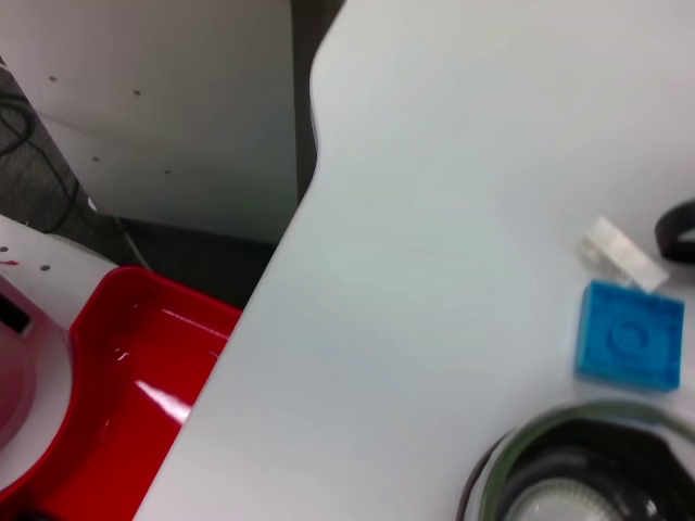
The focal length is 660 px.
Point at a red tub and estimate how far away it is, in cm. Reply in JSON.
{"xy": [121, 380], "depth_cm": 75.0}
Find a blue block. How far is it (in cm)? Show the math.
Location: (630, 338)
Edges: (624, 384), (638, 290)
Size in the image = √((638 - 624)² + (384 - 290)²) = 95 px
Actual size ≈ 3.4 cm
Depth = focal length × actual size / size in the image = 660 × 3.4 / 95 = 23.6 cm
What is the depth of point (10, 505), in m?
0.642
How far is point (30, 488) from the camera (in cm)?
65.0
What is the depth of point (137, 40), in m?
0.677
